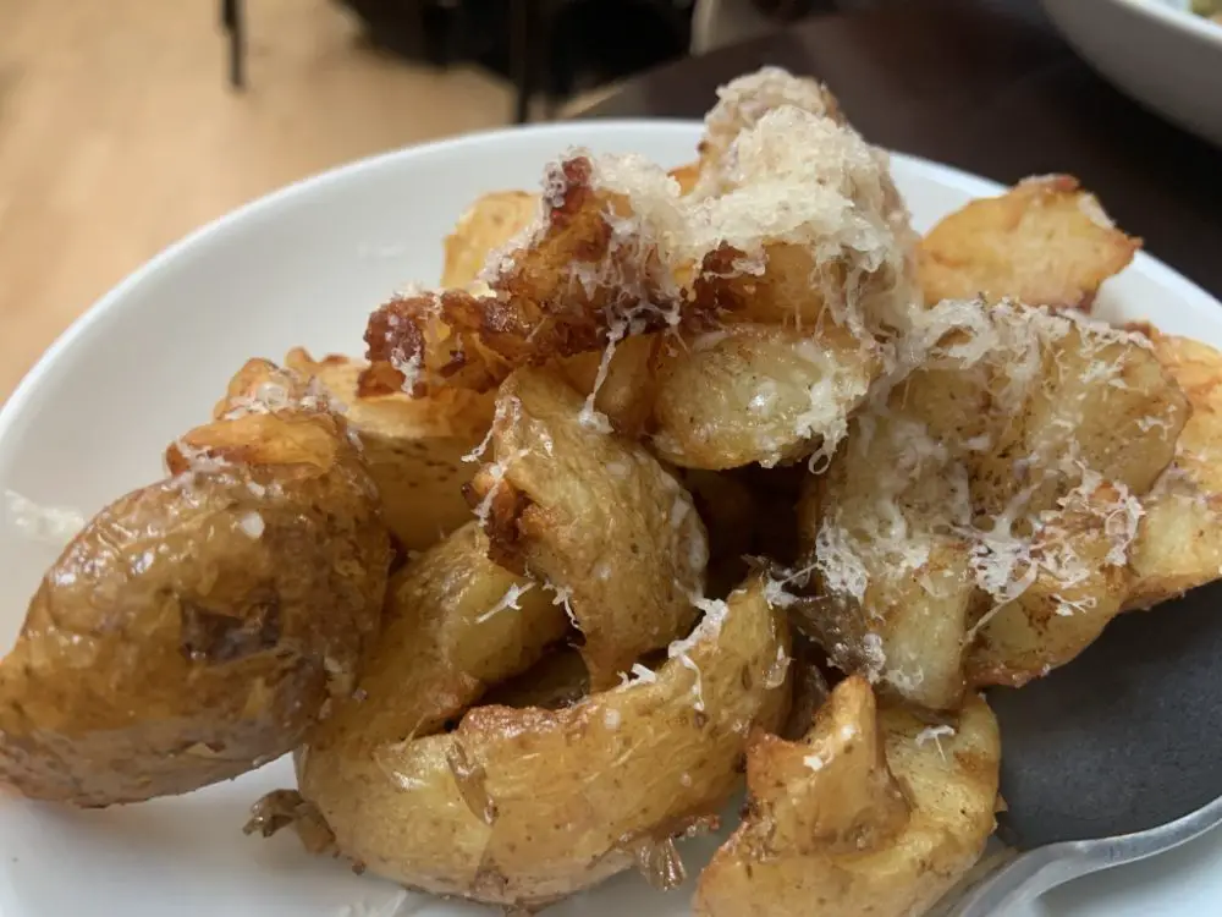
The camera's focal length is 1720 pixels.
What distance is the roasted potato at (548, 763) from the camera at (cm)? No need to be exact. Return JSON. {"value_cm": 21}
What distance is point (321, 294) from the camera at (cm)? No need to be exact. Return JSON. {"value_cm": 30}
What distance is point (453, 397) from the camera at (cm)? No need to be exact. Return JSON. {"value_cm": 24}
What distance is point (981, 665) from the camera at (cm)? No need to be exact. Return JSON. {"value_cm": 23}
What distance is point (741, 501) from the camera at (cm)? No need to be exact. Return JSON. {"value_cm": 24}
